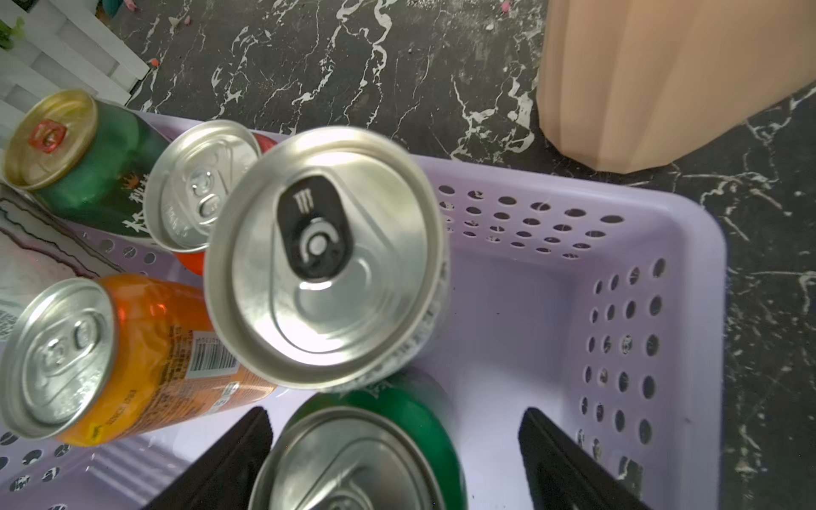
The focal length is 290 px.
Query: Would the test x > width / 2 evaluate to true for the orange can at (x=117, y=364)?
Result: no
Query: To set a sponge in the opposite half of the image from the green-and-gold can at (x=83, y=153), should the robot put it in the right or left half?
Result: right
